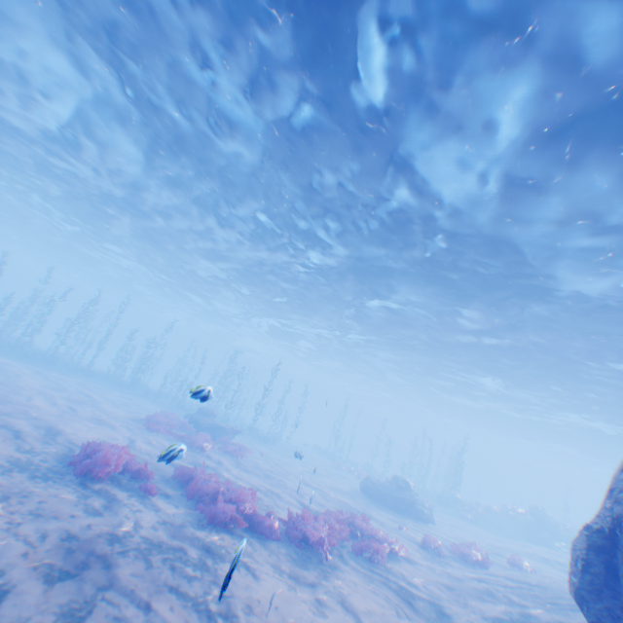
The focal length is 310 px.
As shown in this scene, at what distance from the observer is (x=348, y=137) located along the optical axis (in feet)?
35.9

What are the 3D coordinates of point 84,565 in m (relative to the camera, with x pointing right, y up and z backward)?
(-3.88, -4.33, -5.32)

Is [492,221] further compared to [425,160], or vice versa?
[492,221]

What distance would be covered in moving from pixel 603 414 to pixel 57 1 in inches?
1672

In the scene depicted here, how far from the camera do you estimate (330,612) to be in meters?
6.54

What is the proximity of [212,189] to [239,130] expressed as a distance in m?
5.09

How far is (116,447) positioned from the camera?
988cm

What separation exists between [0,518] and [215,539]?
4333 mm

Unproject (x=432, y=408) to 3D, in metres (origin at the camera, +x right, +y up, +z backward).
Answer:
(21.28, -17.00, -54.69)

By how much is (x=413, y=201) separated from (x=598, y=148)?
18.1ft

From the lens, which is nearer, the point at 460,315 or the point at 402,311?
the point at 460,315

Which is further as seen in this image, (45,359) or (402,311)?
(45,359)

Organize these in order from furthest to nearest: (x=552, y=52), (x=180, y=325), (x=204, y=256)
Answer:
(x=180, y=325) > (x=204, y=256) > (x=552, y=52)

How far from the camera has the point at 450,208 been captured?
12.3 meters

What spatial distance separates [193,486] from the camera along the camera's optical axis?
9.82 metres

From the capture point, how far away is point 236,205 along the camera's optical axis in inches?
689

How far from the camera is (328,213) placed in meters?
15.2

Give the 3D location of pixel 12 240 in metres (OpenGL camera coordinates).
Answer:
(-48.14, 11.35, -50.09)

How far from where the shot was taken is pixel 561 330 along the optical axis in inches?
687

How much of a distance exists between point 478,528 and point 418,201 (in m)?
30.1

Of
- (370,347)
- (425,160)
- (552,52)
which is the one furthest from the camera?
(370,347)

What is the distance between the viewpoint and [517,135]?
8938mm

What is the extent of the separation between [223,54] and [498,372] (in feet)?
94.5
